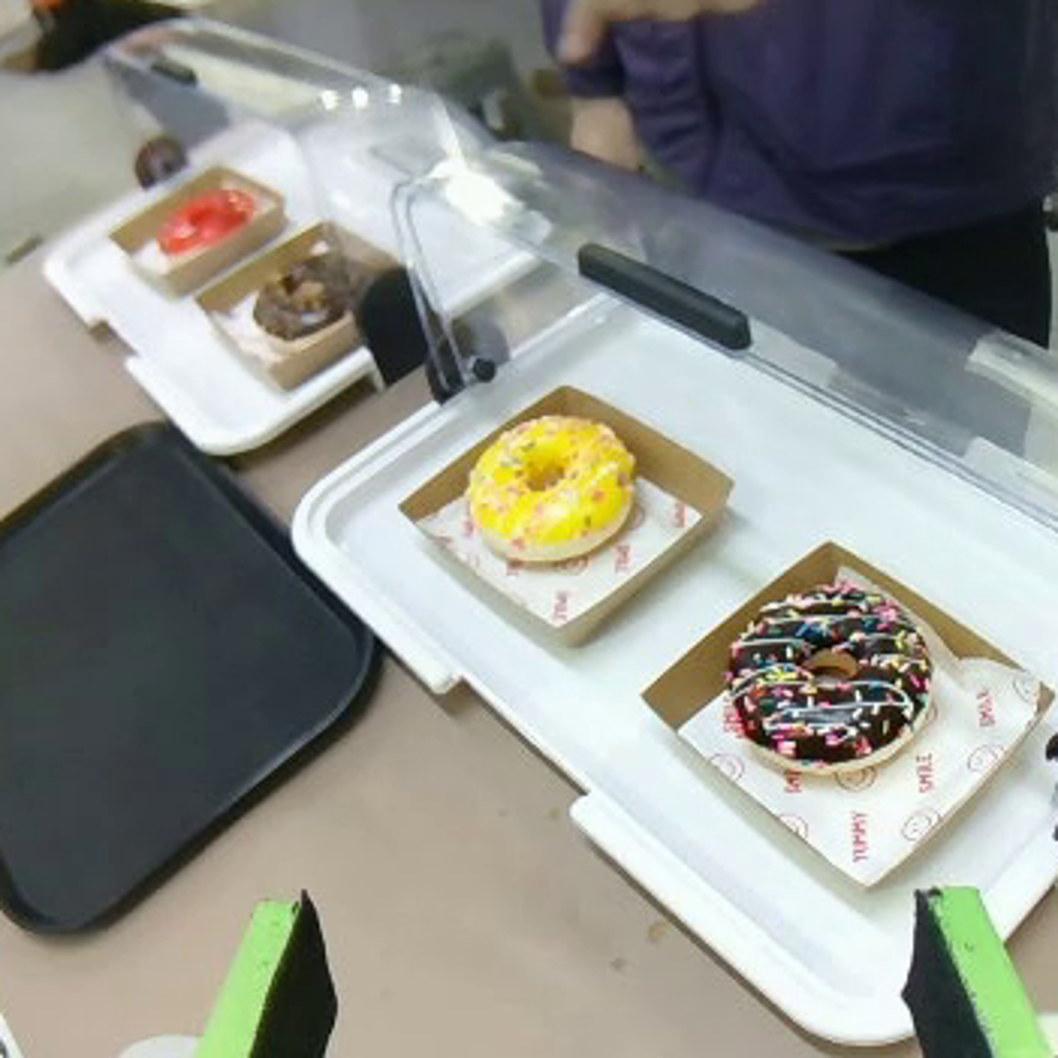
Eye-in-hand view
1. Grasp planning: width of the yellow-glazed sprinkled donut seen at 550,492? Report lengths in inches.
3.6 in.
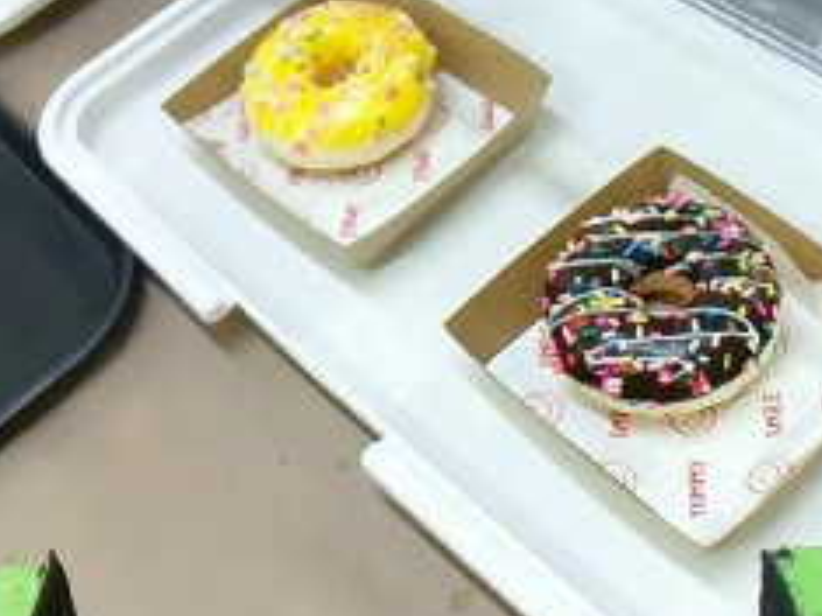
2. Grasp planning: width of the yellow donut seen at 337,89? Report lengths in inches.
3.7 in.
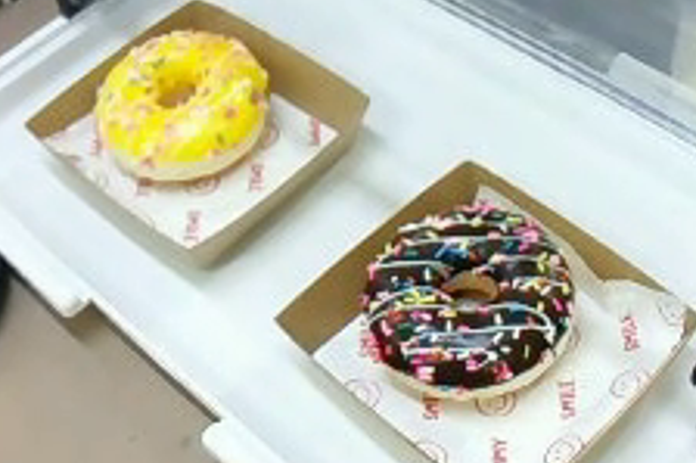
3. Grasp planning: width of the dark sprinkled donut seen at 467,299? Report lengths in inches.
3.6 in.
